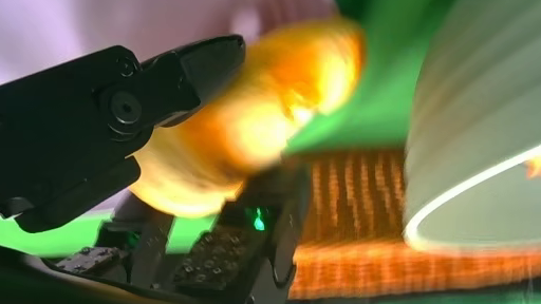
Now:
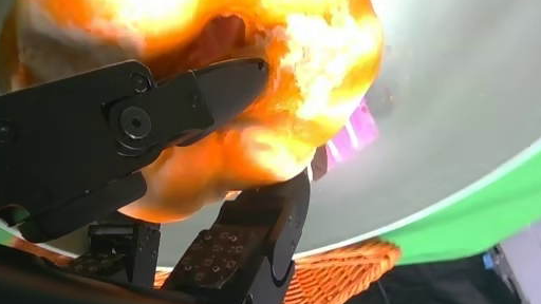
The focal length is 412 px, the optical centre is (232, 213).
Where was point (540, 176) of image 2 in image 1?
out of view
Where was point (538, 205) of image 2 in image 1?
out of view
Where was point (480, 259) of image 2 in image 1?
out of view
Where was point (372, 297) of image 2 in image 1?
hidden
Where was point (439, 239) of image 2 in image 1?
out of view
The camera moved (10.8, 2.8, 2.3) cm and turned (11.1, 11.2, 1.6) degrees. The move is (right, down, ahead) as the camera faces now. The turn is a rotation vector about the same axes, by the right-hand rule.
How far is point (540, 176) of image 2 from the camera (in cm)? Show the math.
In image 1: out of view, so can't triangulate
Depth ≈ 40.1 cm
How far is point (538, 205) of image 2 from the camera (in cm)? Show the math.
In image 1: out of view, so can't triangulate
Depth ≈ 47.5 cm
